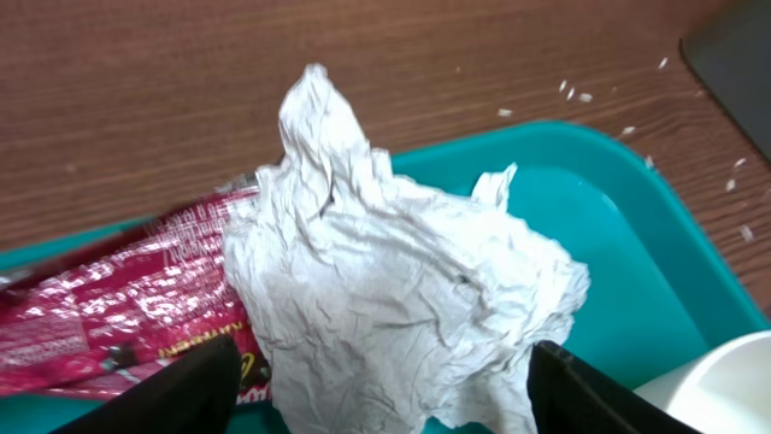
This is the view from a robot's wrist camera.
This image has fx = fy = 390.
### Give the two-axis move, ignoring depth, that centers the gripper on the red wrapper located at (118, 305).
7.3 centimeters left, then 0.3 centimeters up

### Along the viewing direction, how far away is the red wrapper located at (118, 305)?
10.7 centimeters

